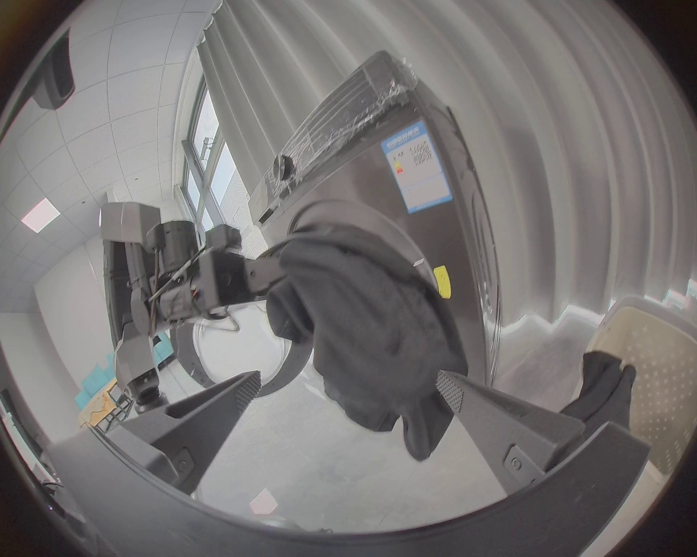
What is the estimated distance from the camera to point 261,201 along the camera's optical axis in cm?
49.1

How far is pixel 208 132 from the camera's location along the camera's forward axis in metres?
1.547

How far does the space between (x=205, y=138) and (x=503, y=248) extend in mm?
2810

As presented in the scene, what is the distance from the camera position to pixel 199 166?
203.1 cm

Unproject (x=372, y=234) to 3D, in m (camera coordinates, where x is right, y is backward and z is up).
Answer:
(0.044, -0.337, 0.081)

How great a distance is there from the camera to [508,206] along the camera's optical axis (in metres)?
0.473

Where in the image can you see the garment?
(362, 312)

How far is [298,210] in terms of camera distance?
421 mm

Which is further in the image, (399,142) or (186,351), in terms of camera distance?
(186,351)

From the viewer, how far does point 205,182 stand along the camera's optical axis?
2103 millimetres

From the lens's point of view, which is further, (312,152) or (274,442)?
(274,442)

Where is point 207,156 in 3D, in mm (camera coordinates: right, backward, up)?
(-1747, -1729, 1513)

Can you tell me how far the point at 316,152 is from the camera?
29.5 cm

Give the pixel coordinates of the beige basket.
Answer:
[653,362]

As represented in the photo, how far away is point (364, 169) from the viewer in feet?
0.890

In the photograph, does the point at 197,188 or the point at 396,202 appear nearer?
the point at 396,202

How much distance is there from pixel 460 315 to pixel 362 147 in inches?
12.46

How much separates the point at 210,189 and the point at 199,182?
0.204 m

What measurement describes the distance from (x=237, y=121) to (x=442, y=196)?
137.9 cm
